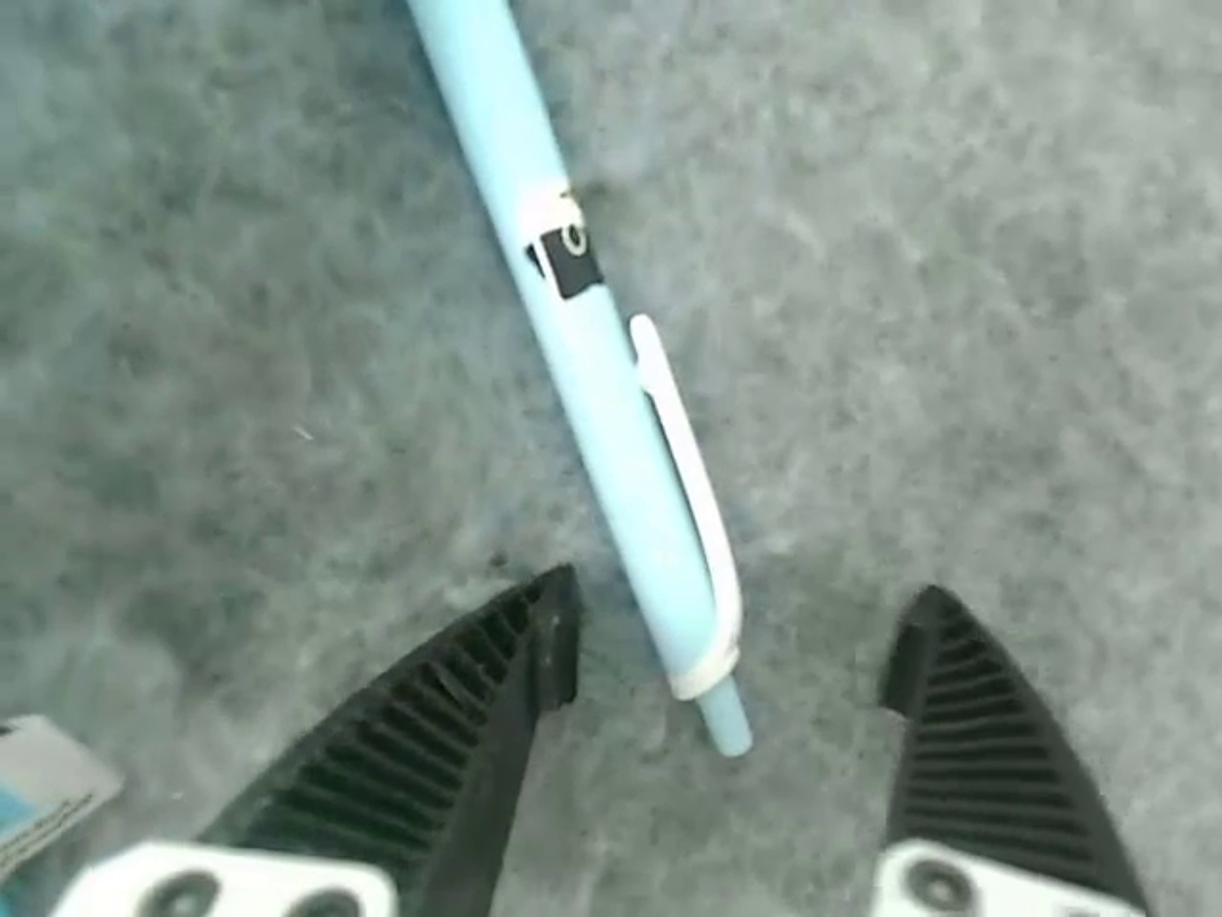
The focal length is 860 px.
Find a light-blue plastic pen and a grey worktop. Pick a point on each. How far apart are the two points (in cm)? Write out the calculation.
Light-blue plastic pen: pixel (575, 325), depth ≈ 11.6 cm
Grey worktop: pixel (993, 230), depth ≈ 13.3 cm
Difference across the image ≈ 6.6 cm
Depth difference = 13.3 - 11.6 = 1.7 cm
Distance = √(difference across the image² + depth difference²) = √(6.6² + 1.7²) = 6.8 cm
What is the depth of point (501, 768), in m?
0.101
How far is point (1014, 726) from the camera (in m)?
0.099
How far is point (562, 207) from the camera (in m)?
0.115
